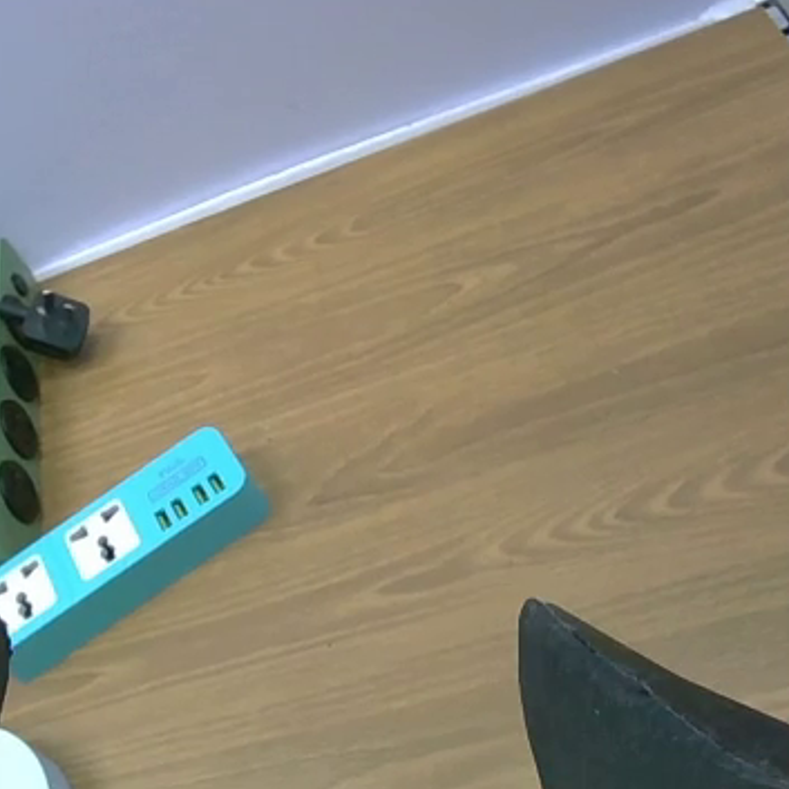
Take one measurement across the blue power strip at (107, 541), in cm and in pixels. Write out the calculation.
Real size ≈ 5.4 cm
Edges: (85, 509), (146, 598)
Size in pixels = √((146 - 85)² + (598 - 509)²) = 108 px
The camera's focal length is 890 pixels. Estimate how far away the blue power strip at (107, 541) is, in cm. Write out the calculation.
Depth = focal length × real size / size in pixels = 890 × 5.4 / 108 = 44.5 cm
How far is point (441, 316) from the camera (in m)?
0.473
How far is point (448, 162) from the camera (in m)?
0.531
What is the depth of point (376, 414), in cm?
45.4
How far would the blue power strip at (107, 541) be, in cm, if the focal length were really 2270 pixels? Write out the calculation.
Depth = focal length × real size / size in pixels = 2270 × 5.4 / 108 = 113.5 cm
